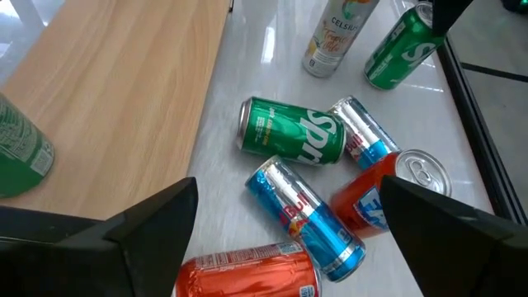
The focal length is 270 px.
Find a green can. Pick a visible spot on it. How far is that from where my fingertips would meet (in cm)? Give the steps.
Where the fingertips would meet: at (288, 194), depth ≈ 10.9 cm
Green can: at (294, 132), depth ≈ 29.2 cm
Ahead = object depth - fingertip depth = 29.2 - 10.9 = 18.3 cm
Right of the fingertips ≈ 2.4 cm
Down from the fingertips ≈ -3.6 cm
Total distance = √(ahead² + right² + down²) = √(18.3² + 2.4² + (-3.6)²) = 18.8 cm
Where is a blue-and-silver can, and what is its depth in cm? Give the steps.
Position in the image: (286, 197)
Opposite edges: (258, 168), (355, 270)
Apparent size = √((355 - 258)² + (270 - 168)²) = 141 px
Actual size ≈ 13.5 cm
Distance from the camera = focal length × actual size / apparent size = 270 × 13.5 / 141 = 25.9 cm
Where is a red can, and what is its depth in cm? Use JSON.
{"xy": [270, 271], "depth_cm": 22.4}
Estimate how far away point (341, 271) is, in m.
0.255
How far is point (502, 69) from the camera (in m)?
2.143
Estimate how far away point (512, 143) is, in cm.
175.5
